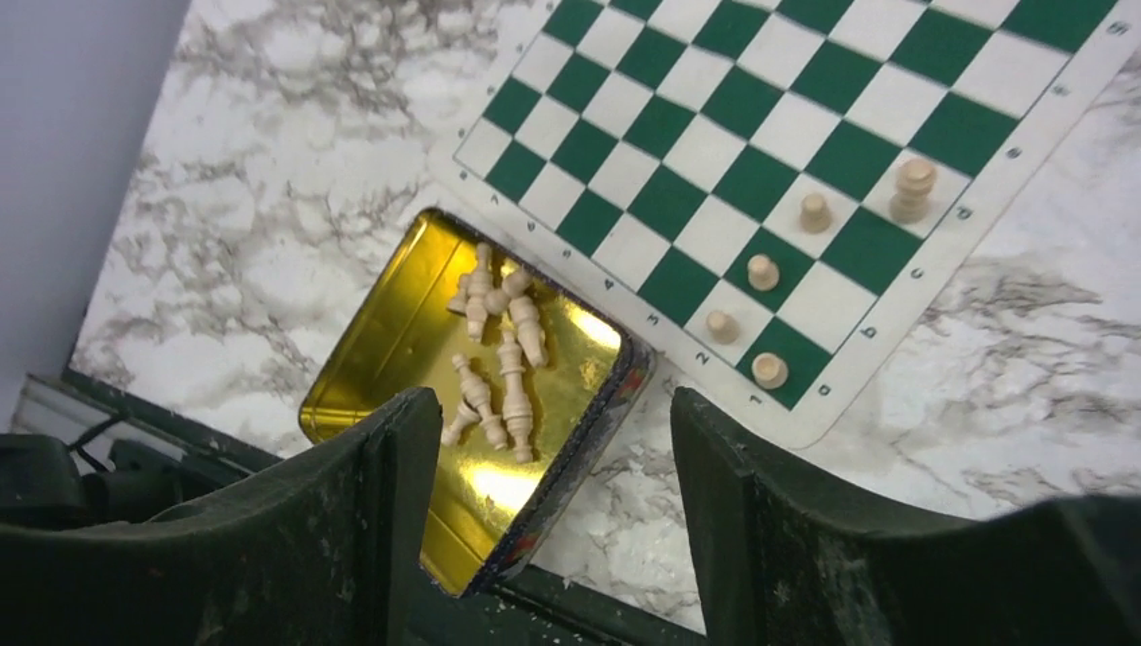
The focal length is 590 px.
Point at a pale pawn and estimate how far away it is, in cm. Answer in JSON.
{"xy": [517, 411], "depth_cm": 35.2}
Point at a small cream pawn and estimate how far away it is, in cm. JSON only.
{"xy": [513, 285], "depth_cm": 35.9}
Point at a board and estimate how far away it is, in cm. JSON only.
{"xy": [676, 113], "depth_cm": 36.7}
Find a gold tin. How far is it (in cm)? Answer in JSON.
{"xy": [401, 339], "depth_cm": 41.2}
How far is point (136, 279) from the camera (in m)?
0.58
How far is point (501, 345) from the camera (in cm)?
38.0
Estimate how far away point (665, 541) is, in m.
0.32
